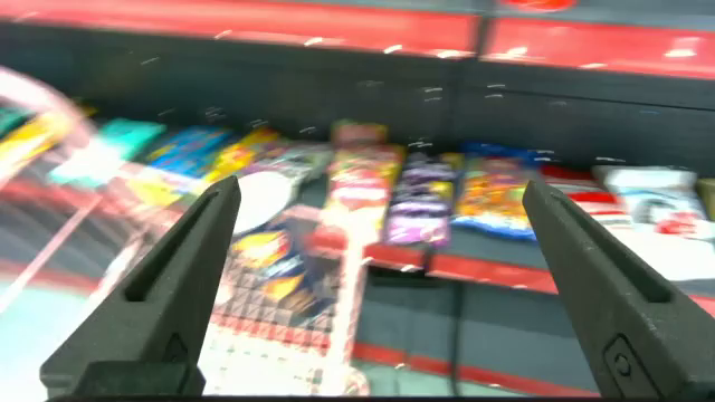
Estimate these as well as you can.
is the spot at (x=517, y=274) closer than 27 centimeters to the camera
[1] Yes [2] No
[2]
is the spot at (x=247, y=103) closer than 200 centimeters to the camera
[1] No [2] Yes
[2]
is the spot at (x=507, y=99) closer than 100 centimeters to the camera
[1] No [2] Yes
[2]
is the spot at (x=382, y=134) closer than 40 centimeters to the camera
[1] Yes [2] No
[2]
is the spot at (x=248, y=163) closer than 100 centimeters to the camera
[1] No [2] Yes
[2]
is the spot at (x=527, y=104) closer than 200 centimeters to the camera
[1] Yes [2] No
[1]
